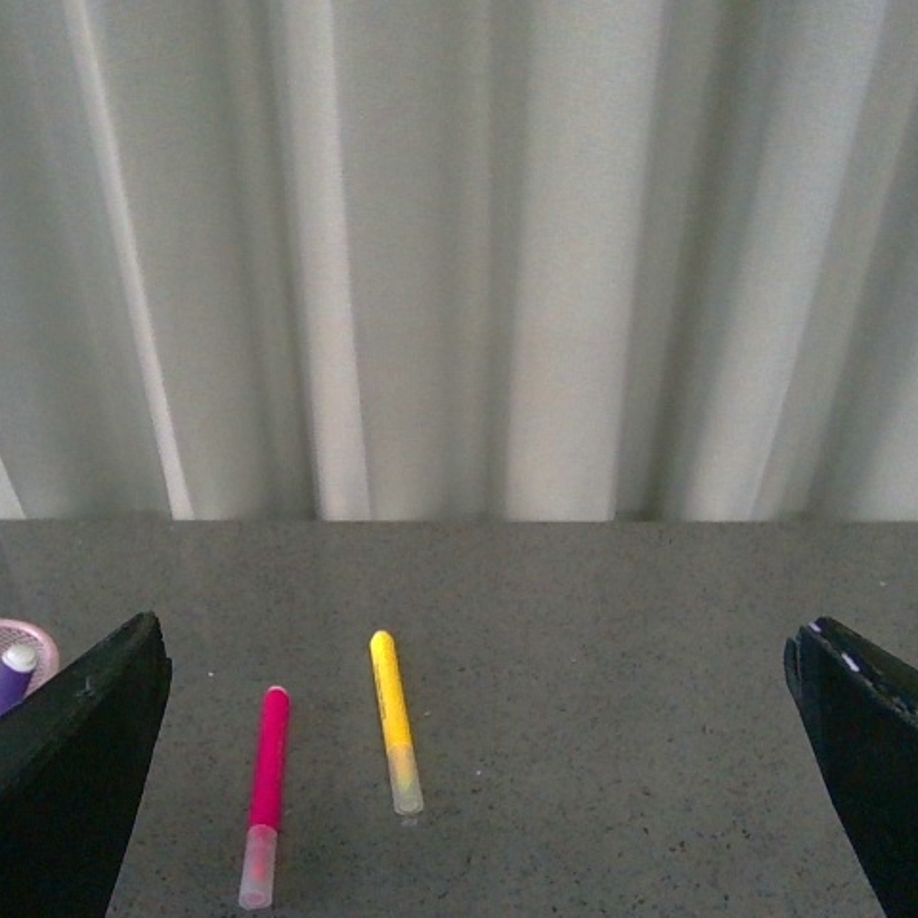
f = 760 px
the purple pen sideways distance from gripper	Left: 196 millimeters
the purple pen z-depth	367 millimeters
